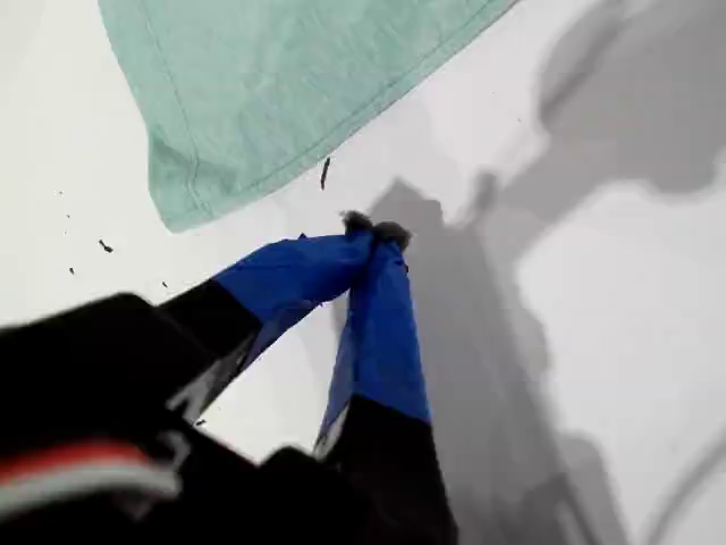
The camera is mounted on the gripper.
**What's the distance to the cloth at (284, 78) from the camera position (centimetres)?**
20

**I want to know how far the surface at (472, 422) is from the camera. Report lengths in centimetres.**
18

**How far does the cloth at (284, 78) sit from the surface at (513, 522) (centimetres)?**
17

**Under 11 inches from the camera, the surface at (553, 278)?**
yes

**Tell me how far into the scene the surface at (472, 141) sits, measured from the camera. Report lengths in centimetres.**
16

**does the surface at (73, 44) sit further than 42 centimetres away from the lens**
no

